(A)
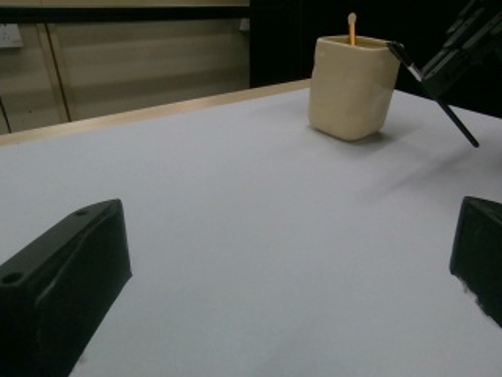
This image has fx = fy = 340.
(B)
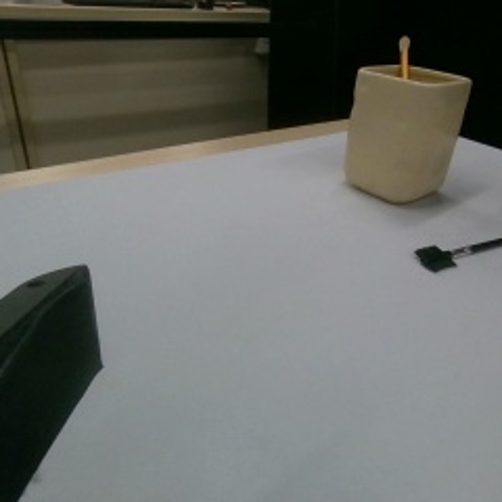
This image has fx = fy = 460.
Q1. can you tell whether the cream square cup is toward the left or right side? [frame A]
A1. right

